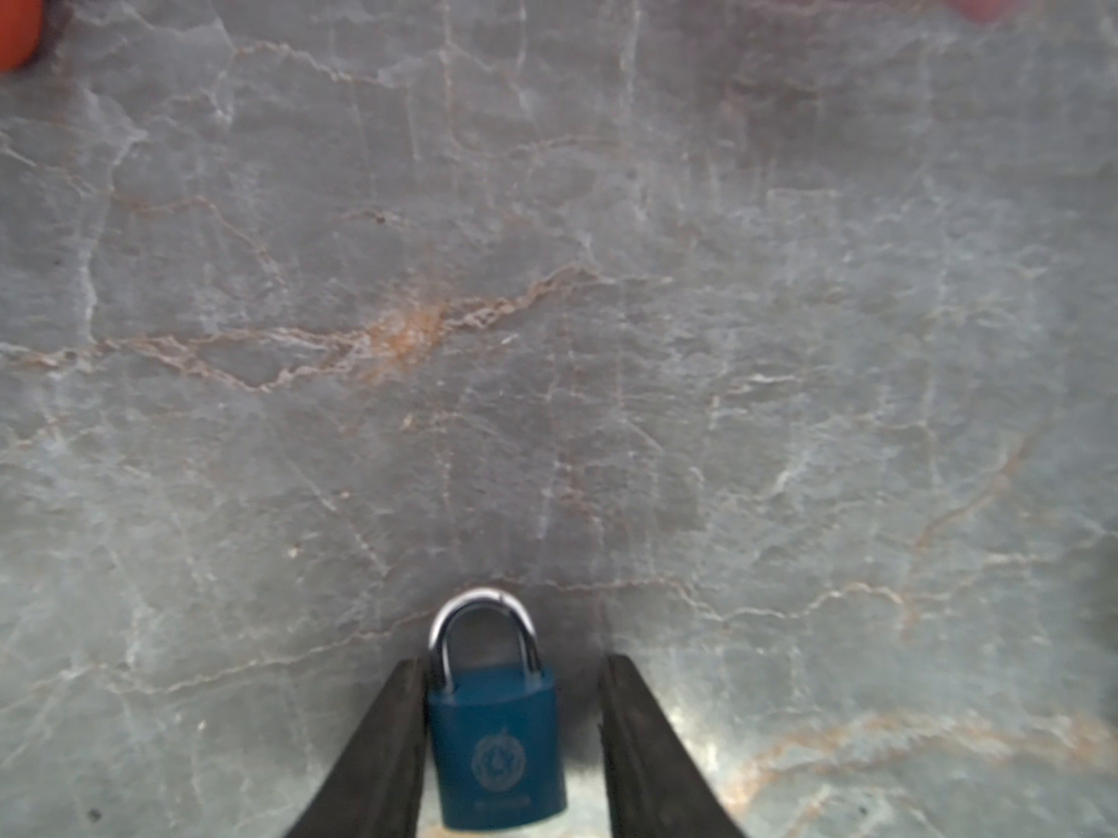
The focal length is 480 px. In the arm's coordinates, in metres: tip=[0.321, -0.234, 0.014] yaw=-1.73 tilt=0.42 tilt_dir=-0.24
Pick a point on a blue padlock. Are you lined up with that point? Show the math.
Blue padlock: pixel (490, 708)
Where the gripper would land: (502, 693)
Gap right in the picture ~ -0.002 m
Gap up in the picture ~ 0.002 m
Picture right, in the arm's axes = (cos(yaw), sin(yaw)) = (cos(-1.73), sin(-1.73)) = (-0.159, -0.987)
Picture up, in the arm's axes = (-sin(yaw), cos(yaw)) = (0.987, -0.159)
Move = gap right * picture right + gap up * picture up = -0.002 * (-0.159, -0.987) + 0.002 * (0.987, -0.159) = (0.002, 0.002) m
Target = tip + move = (0.321, -0.234) + (0.002, 0.002) = (0.323, -0.232) m
Distance to move = sqrt(0.002**2 + 0.002**2) = 0.003 m
Lined up (within 0.02 m)? 0.003 < 0.02, so yes
